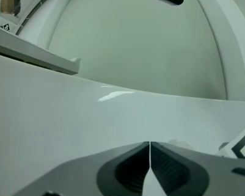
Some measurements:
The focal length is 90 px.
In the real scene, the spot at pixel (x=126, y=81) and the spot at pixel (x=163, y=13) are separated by 21.1 inches, point to point.
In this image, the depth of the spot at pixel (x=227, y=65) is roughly 11.0 inches.
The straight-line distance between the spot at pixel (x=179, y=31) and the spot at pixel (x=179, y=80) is 12.9 inches.
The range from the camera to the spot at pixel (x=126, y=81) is 20.5 inches.
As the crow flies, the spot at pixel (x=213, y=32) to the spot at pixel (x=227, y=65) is 10.4 inches.
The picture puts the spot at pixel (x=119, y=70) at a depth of 21.1 inches.
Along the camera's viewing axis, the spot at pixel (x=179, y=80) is 16.4 inches out.
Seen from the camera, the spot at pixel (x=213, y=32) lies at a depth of 13.0 inches.
